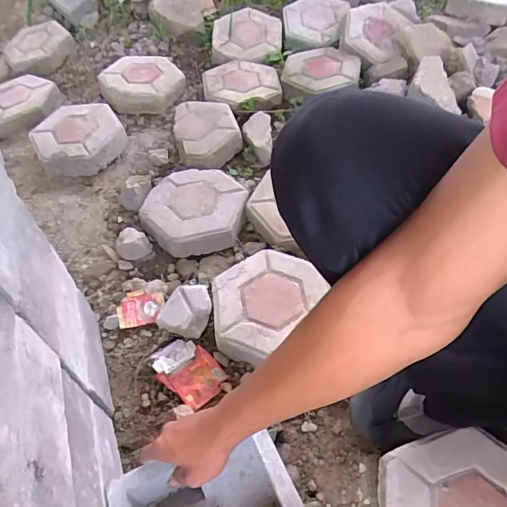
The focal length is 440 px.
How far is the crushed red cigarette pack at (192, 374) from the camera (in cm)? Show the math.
Endpoints: (164, 347), (217, 395)
Physical size ≈ 11.4 cm
Size in pixels = √((217 − 164)² + (395 − 347)²) = 72 px
Distance = focal length × physical size / size in pixels = 440 × 11.4 / 72 = 69.7 cm
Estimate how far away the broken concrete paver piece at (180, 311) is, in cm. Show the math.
Endpoints: (159, 312), (211, 312)
Physical size ≈ 8.7 cm
Size in pixels = 211 − 159 = 52 px
Distance = focal length × physical size / size in pixels = 440 × 8.7 / 52 = 73.6 cm
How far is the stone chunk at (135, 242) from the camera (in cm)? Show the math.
Endpoints: (115, 245), (152, 245)
Physical size ≈ 7.2 cm
Size in pixels = 152 − 115 = 37 px
Distance = focal length × physical size / size in pixels = 440 × 7.2 / 37 = 85.6 cm
